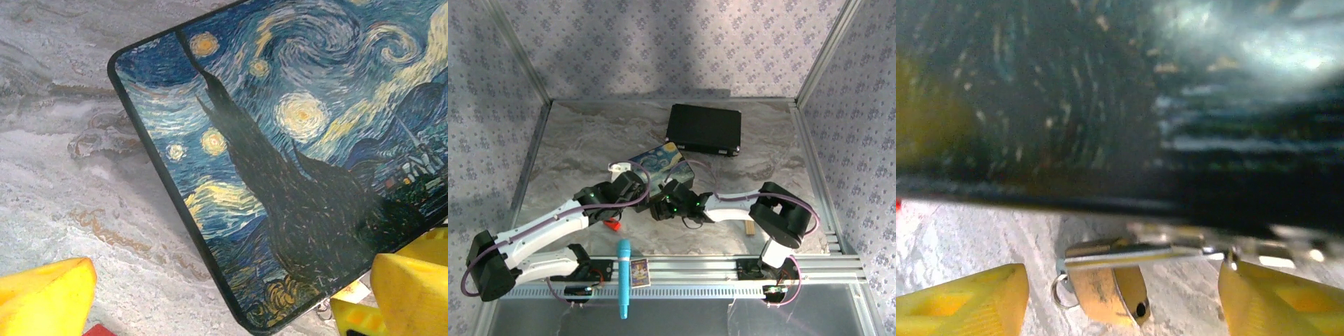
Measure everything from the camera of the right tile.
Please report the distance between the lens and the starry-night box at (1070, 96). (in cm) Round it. 3
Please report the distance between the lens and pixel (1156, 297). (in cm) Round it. 11
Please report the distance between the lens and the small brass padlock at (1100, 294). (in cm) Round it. 10
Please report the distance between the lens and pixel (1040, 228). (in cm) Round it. 13
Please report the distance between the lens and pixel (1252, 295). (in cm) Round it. 7
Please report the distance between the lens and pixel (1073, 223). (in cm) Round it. 13
